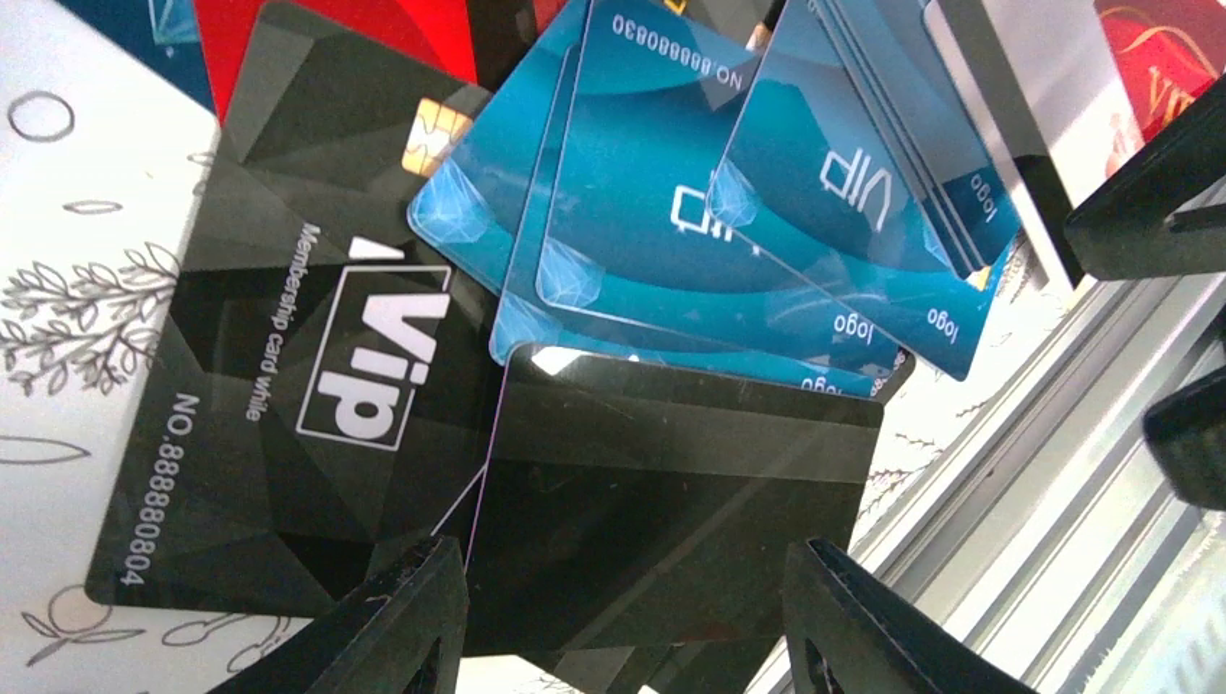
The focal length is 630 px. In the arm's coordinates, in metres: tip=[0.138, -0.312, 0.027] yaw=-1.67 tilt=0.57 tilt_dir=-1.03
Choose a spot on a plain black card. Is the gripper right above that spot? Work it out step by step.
Plain black card: pixel (667, 493)
Where the gripper would land: (585, 532)
Gap right in the image ≈ 0.016 m
Gap up in the image ≈ 0.005 m
Image right, in the arm's axes = (cos(yaw), sin(yaw)) = (cos(-1.67), sin(-1.67)) = (-0.099, -0.995)
Image up, in the arm's axes = (-sin(yaw), cos(yaw)) = (0.995, -0.099)
Move = gap right · image right + gap up · image up = 0.016 · (-0.099, -0.995) + 0.005 · (0.995, -0.099) = (0.003, -0.016) m
Target = tip + move = (0.138, -0.312) + (0.003, -0.016) = (0.141, -0.328) m
Distance to move = √(0.003² + (-0.016)²) = 0.016 m
Lined up (within 0.02 m)? 0.016 < 0.02, so yes
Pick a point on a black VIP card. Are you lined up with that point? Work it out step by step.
Black VIP card: pixel (289, 392)
Where the gripper would land: (585, 532)
Gap right in the image ≈ -0.045 m
Gap up in the image ≈ 0.029 m
Image right, in the arm's axes = (cos(yaw), sin(yaw)) = (cos(-1.67), sin(-1.67)) = (-0.099, -0.995)
Image up, in the arm's axes = (-sin(yaw), cos(yaw)) = (0.995, -0.099)
Move = gap right · image right + gap up · image up = -0.045 · (-0.099, -0.995) + 0.029 · (0.995, -0.099) = (0.033, 0.042) m
Target = tip + move = (0.138, -0.312) + (0.033, 0.042) = (0.171, -0.270) m
Distance to move = √(0.033² + 0.042²) = 0.053 m
Lined up (within 0.02 m)? 0.053 ≥ 0.02, so no
